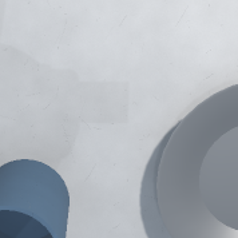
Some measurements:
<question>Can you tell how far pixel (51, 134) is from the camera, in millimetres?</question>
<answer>Around 452 mm</answer>
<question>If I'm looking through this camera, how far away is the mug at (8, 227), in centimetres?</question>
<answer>Around 46.4 cm</answer>
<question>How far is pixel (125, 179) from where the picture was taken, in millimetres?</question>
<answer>Around 464 mm</answer>
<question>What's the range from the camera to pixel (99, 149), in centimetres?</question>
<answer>Around 45.7 cm</answer>
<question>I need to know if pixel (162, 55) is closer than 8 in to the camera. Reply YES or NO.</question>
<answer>NO</answer>
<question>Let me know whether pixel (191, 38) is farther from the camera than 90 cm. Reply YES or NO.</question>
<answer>NO</answer>
